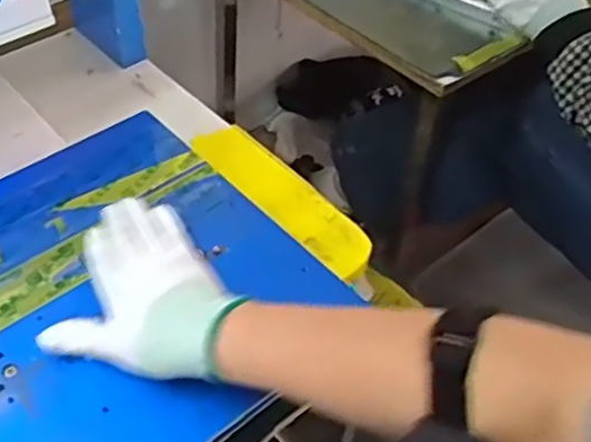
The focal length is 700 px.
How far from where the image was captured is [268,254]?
1.816 feet

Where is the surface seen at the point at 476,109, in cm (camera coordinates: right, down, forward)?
(19.6, -12.2, 78.0)

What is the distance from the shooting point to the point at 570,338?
14.97 inches

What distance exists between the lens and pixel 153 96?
28.81 inches

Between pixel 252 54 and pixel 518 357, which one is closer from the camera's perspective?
pixel 518 357

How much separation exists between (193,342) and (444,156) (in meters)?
0.50

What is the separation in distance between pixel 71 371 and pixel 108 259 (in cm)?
8.5

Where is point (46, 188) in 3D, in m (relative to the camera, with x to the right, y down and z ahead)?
(-0.214, -0.027, 0.586)

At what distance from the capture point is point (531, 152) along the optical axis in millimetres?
776

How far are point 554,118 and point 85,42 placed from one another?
517mm

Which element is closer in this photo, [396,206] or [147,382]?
[147,382]

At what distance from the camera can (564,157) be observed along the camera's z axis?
0.77 metres

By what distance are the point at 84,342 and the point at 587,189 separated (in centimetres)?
54.8

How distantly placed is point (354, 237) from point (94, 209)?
0.23 metres

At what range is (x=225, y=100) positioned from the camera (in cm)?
113.7

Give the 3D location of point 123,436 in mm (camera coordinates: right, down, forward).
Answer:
(-110, 136, 453)

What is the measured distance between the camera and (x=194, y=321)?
442 mm

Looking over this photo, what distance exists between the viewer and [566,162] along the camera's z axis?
76.8 cm

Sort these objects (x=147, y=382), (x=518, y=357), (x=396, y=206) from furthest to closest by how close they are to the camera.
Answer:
(x=396, y=206) > (x=147, y=382) > (x=518, y=357)

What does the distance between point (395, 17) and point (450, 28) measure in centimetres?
6.1

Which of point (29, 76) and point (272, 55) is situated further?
point (272, 55)

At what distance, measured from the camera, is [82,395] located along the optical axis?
466 millimetres

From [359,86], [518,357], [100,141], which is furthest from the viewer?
[359,86]
